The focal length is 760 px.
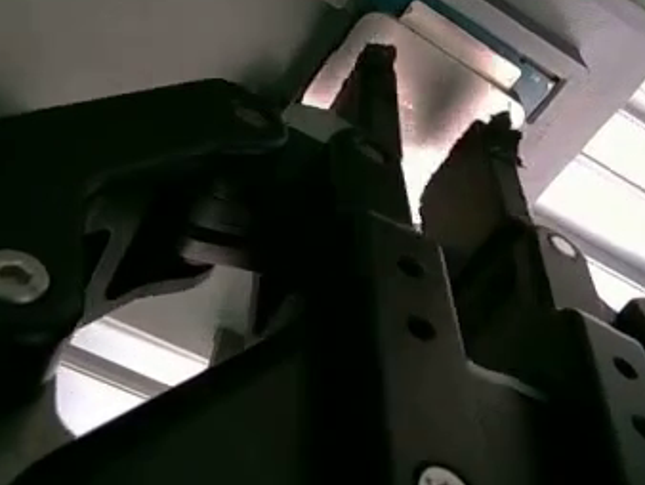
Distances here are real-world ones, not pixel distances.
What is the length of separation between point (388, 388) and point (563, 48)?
0.11m

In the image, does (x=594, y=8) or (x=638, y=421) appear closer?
(x=638, y=421)

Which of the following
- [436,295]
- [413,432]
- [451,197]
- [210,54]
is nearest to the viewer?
[413,432]

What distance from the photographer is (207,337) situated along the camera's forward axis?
0.23m

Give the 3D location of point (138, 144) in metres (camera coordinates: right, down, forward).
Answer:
(-0.023, -0.012, 0.095)

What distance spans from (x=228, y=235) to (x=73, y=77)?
3.54 inches

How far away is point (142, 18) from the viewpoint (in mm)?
167

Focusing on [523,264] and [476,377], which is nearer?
[476,377]

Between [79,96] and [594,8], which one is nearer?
[594,8]

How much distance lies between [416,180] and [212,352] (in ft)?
0.29

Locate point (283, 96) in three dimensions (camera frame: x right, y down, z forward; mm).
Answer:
(-9, -34, 176)

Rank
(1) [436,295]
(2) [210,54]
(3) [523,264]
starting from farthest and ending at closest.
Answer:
(2) [210,54] > (3) [523,264] > (1) [436,295]

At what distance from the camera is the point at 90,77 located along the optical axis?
0.580 ft

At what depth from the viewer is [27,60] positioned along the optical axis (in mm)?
175

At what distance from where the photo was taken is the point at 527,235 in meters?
0.12

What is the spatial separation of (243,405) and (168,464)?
1.0 cm

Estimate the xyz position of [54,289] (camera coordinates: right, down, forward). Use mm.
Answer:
(-25, 4, 72)

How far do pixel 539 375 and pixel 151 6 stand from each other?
0.383ft

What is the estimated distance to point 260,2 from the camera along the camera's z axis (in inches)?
6.43

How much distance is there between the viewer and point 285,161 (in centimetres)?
10.9

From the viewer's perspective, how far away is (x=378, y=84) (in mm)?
135

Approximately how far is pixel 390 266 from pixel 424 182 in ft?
0.29

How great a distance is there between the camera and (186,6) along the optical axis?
0.17 m
